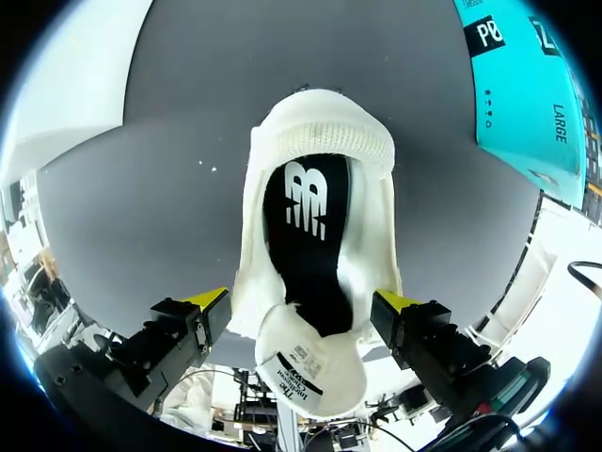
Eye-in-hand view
Need the closer of point (194, 324) and the dark insole seen at (310, 227) to the camera.
=> Point (194, 324)
Please compare point (463, 131) and point (288, 60) and say which is nearer to the camera.
=> Point (288, 60)
Who's farther from the camera here, point (198, 116) or point (445, 137)?
=> Point (445, 137)
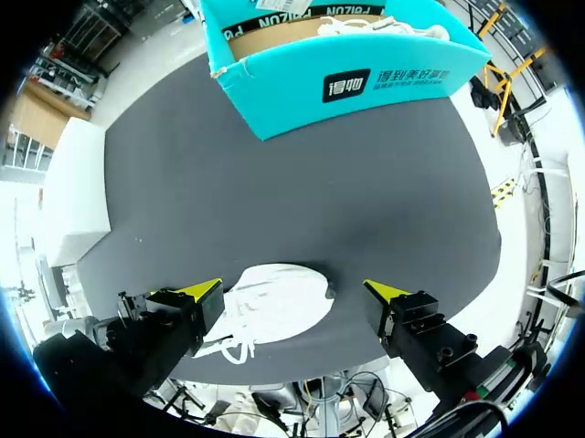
Need the closer of point (452, 292) and the teal shoebox seen at (366, 74) to the camera.
=> The teal shoebox seen at (366, 74)
Who's farther from the camera here, point (136, 270) or point (381, 178)?
=> Point (136, 270)
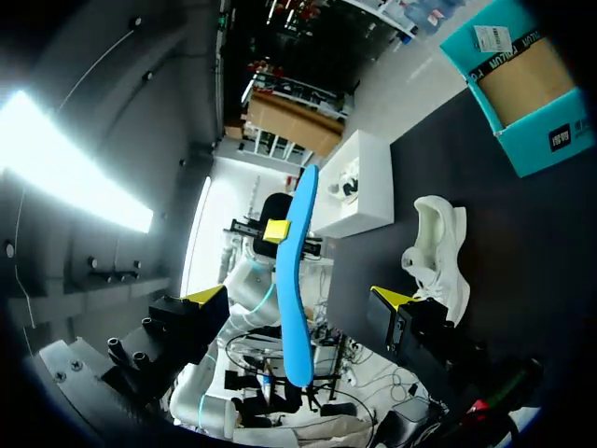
Need the closer of the insole seen at (294, 282) and the shoe seen at (438, 253) to the camera.
=> The insole
Who's farther from the camera here, point (307, 200) or point (220, 88)?
=> Point (220, 88)
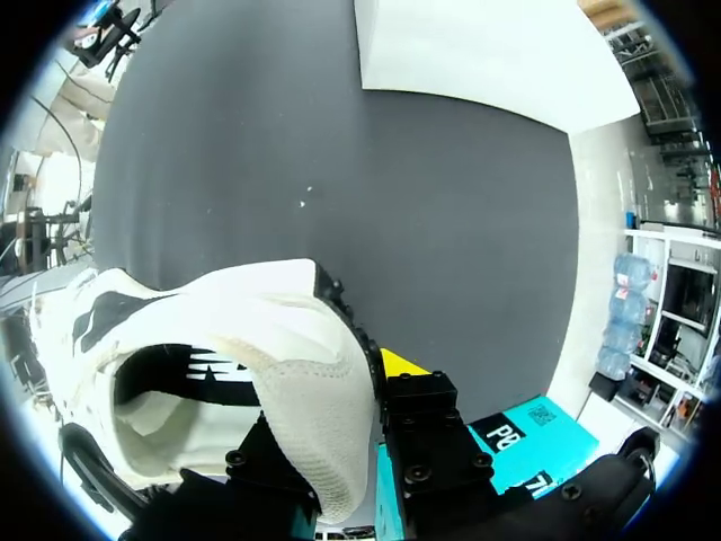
Need the closer of point (491, 102) and point (560, 236) to the camera.
=> Point (491, 102)
